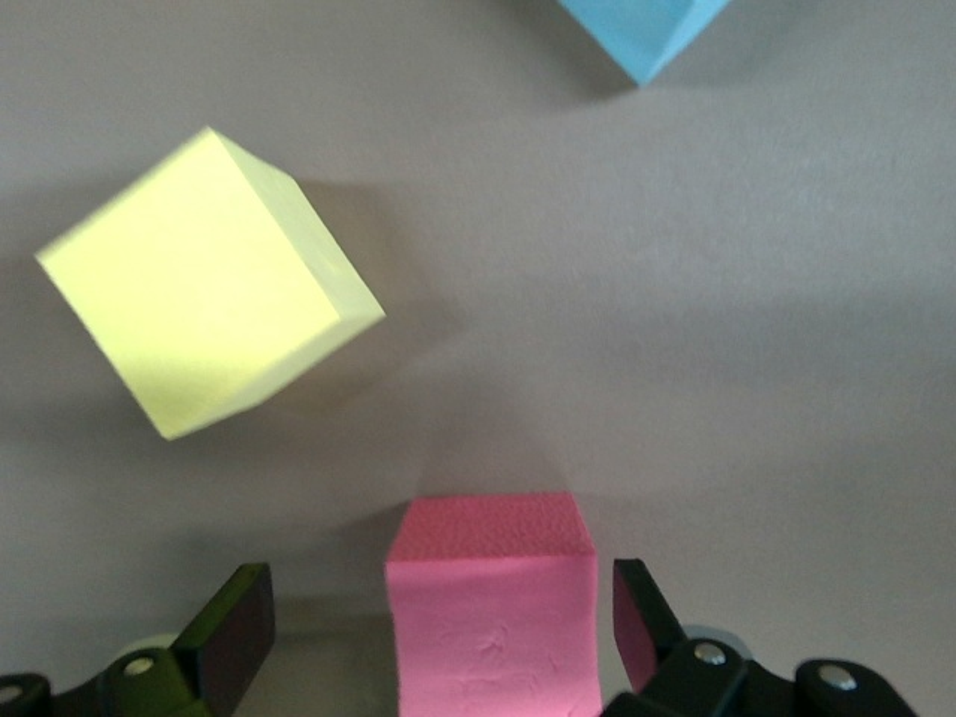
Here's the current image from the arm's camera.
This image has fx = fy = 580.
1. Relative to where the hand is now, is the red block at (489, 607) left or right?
right
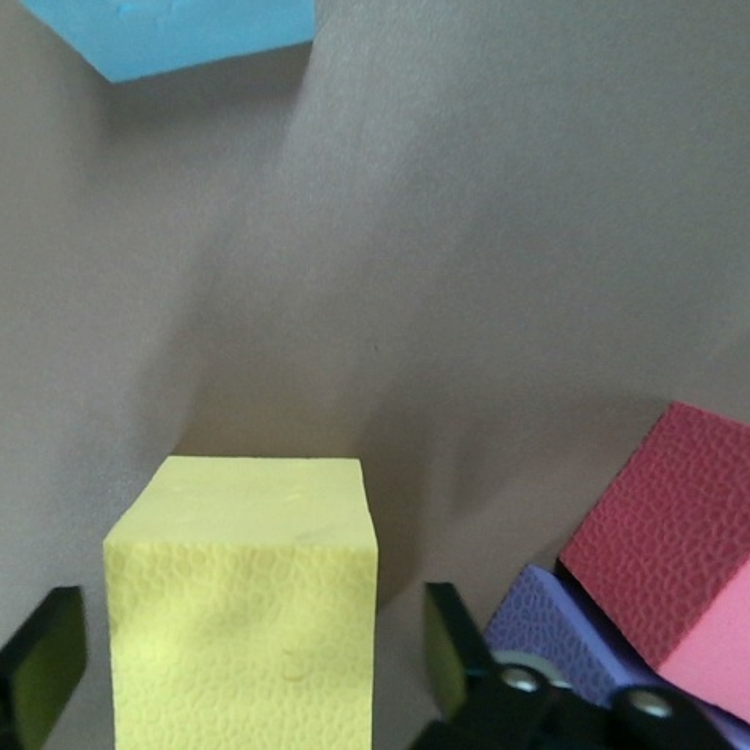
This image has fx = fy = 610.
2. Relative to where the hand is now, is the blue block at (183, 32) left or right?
left
